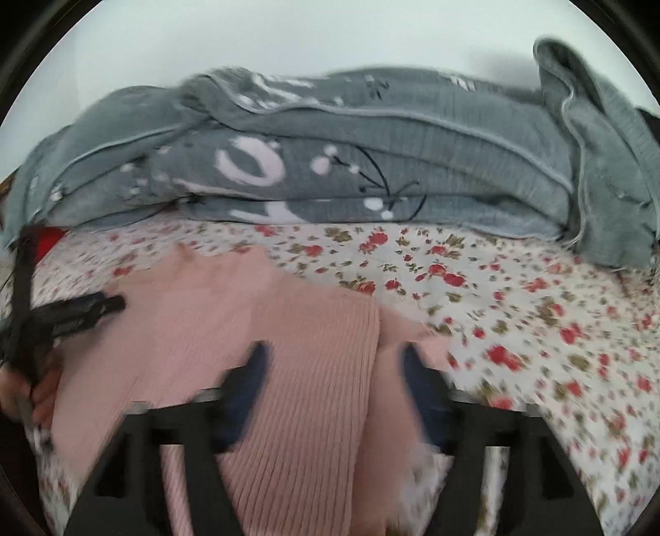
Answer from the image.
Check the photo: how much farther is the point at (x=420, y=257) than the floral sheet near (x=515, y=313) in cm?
about 6.4 centimetres
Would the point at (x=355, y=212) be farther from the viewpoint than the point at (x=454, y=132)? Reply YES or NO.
YES
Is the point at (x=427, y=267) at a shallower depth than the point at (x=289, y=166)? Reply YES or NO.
YES
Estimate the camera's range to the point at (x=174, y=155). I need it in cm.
about 28.6 centimetres
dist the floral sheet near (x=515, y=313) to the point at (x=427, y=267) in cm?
about 10.2 centimetres
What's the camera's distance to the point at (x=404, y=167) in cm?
about 26.7 centimetres
